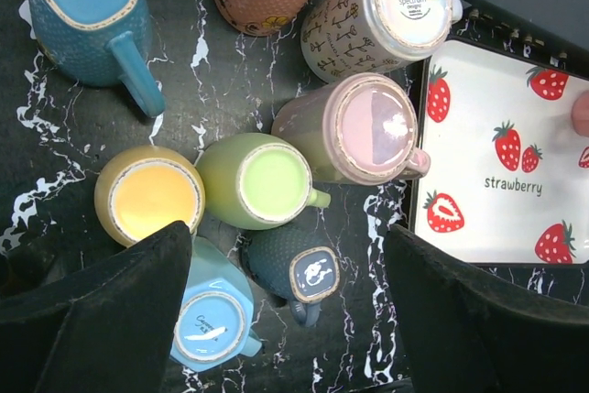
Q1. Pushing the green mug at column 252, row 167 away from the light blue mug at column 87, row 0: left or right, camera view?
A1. right

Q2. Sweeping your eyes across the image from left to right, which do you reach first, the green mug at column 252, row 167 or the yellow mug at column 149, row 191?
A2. the yellow mug

